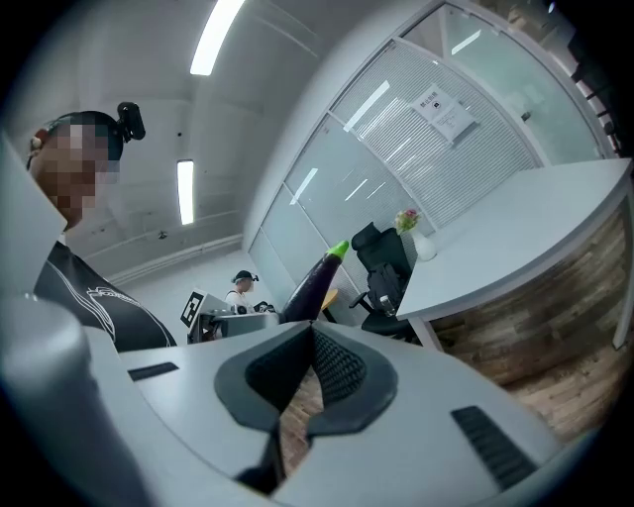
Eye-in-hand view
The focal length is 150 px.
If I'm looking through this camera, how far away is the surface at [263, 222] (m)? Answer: Around 2.795 meters
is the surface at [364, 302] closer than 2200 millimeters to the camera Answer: Yes
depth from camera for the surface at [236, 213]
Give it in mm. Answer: Around 3439 millimeters
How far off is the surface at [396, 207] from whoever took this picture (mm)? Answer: Around 1286 millimeters
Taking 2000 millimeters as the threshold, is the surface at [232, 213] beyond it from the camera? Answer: Yes
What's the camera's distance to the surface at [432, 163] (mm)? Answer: Around 956 millimeters
